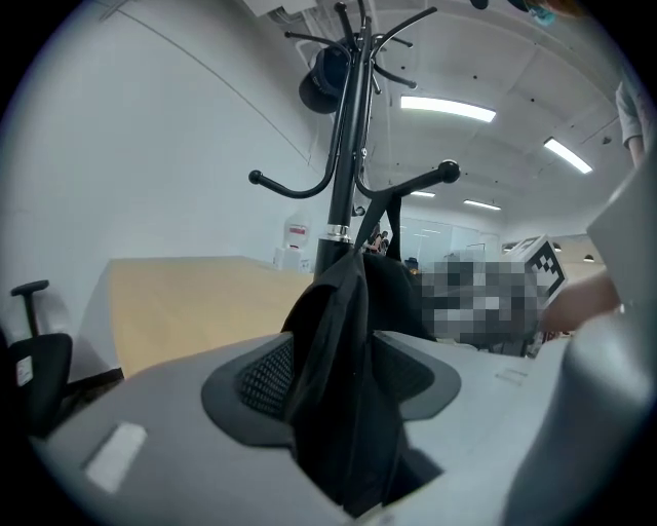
[request] How far off is the surface at (441, 212) from whoever took this picture (m)? Answer in JSON.
[reply] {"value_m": 4.05}
[request] How far away from the viewer does the surface at (269, 205) sit (m)? Answer in JSON.
[reply] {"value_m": 1.46}
[request] How far from the surface at (193, 181) is the surface at (441, 212) (m)? Answer in JSON.
[reply] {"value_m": 5.54}
[request] Could you work out the distance between the surface at (261, 160) and the surface at (295, 178) (m)? Answer in JSON.
[reply] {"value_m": 0.56}
[request] For this image, determine the depth of the surface at (261, 160). Give it in m. Answer in JSON.
[reply] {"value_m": 1.23}
[request] Depth of the surface at (193, 181) from the viewer (m)? Answer in JSON.
[reply] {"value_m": 0.75}
[request] How far is the surface at (247, 296) from me, looking through this camera (m)? Answer in JSON.
[reply] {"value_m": 0.47}
[request] please estimate depth for the surface at (295, 178)
Give it in m. Answer in JSON.
[reply] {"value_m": 1.74}
